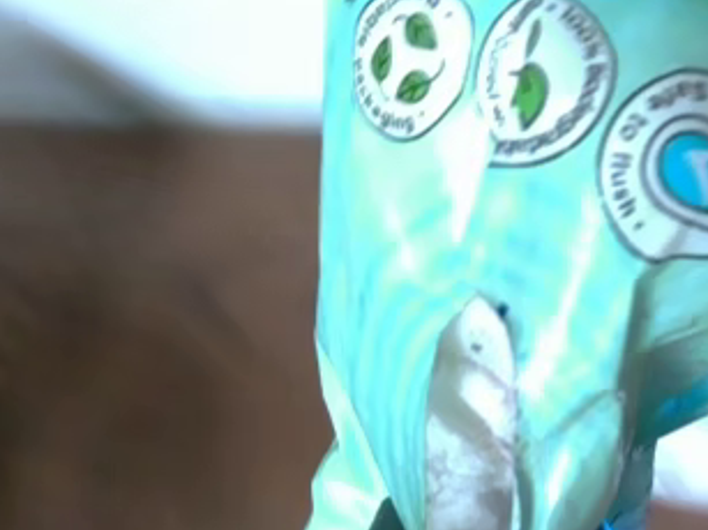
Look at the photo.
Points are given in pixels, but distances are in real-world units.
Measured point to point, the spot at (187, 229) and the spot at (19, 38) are 17 centimeters apart.
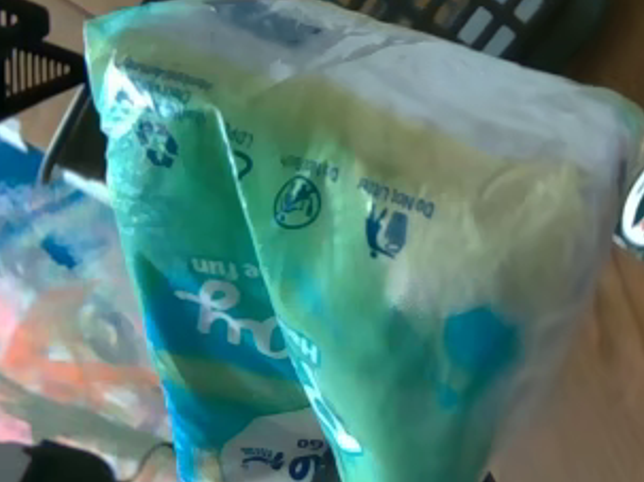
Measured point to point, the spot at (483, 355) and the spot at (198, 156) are 4 centimeters apart.
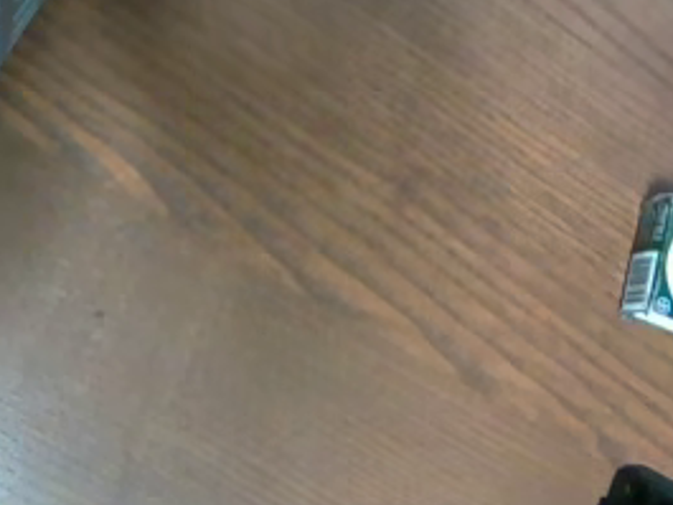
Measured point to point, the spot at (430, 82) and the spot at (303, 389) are 17 centimeters apart.
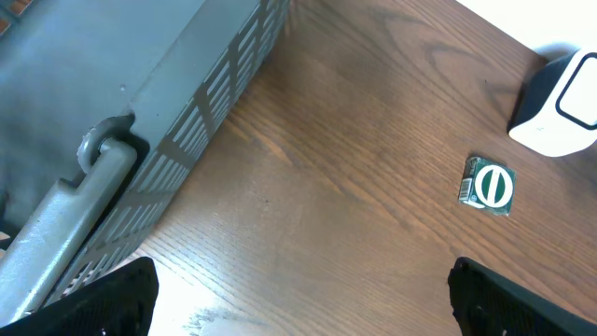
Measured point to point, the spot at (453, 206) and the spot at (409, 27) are 27 centimeters apart.
